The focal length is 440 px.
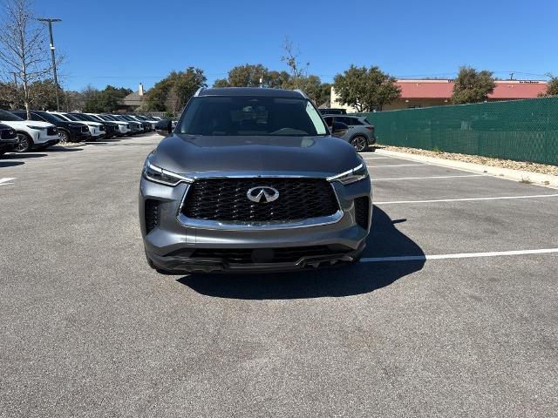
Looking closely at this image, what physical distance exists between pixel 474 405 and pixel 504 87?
215 feet

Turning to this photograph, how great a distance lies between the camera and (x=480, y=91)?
162ft

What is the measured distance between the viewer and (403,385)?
2.56 metres

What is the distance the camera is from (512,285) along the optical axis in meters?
4.04

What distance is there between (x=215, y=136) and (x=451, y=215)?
4.11m

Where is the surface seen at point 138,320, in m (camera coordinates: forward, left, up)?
(3.30, 1.06, -0.84)

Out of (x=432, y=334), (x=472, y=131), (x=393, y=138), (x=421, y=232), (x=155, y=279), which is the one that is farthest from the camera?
(x=393, y=138)

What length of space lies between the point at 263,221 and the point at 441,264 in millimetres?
2280

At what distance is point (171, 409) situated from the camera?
2332 mm

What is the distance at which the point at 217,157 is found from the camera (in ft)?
11.4

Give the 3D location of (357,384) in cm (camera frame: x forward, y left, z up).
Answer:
(256, -46, -103)

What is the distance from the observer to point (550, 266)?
453cm

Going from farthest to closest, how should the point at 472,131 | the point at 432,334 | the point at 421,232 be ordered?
the point at 472,131 → the point at 421,232 → the point at 432,334

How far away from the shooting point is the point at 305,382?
101 inches

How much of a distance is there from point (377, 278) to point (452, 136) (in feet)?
49.3

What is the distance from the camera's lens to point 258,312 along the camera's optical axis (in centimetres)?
344

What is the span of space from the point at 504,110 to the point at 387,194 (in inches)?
321

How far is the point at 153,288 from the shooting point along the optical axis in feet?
12.7

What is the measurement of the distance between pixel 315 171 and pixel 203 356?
1.57 meters

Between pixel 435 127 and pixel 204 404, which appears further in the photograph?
pixel 435 127

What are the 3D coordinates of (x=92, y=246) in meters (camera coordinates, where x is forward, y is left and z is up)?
(5.05, 2.15, -0.44)

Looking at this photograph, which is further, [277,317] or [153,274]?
[153,274]
